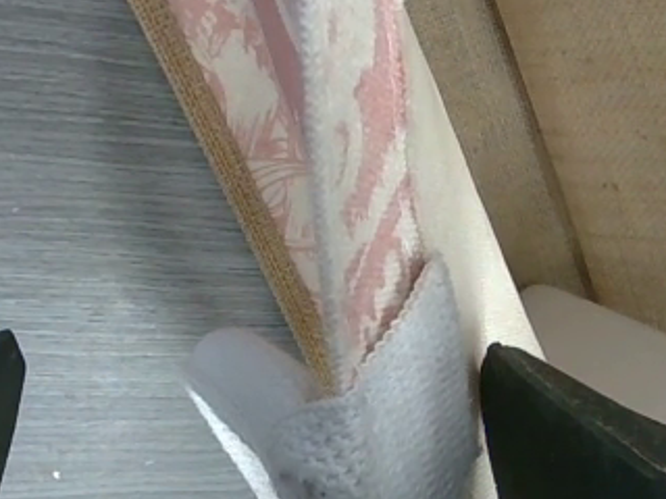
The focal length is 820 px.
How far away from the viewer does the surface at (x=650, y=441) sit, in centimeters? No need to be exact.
10 cm
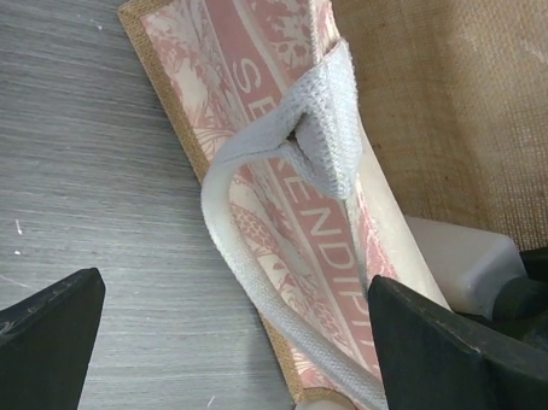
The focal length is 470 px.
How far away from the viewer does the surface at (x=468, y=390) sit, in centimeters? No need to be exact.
9 cm
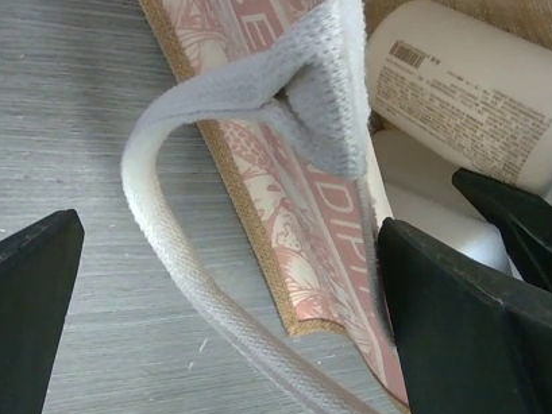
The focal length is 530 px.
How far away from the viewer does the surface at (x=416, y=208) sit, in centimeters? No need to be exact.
27 cm
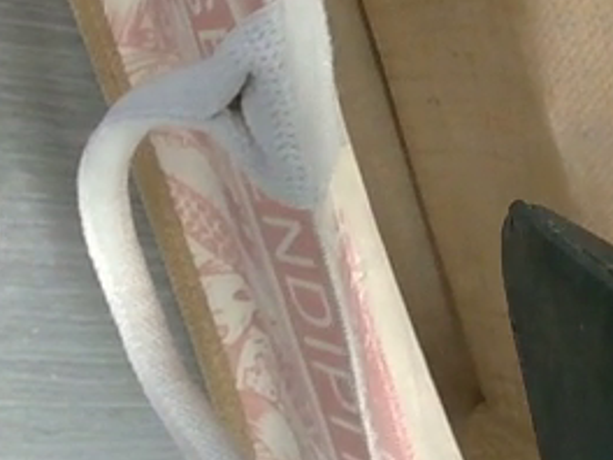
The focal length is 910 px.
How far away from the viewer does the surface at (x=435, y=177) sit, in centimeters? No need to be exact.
43 cm
